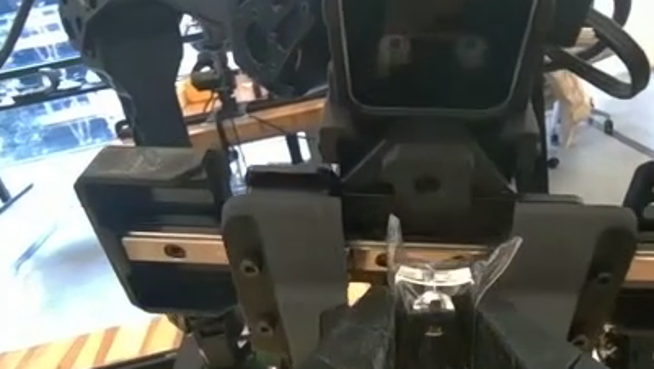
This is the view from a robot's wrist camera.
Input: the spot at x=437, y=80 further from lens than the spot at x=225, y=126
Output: No
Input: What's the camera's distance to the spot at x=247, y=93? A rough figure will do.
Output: 182 cm
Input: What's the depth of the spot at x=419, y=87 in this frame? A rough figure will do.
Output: 13 cm
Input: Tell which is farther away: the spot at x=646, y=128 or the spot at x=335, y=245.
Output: The spot at x=646, y=128
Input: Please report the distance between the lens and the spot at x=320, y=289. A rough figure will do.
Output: 13 cm
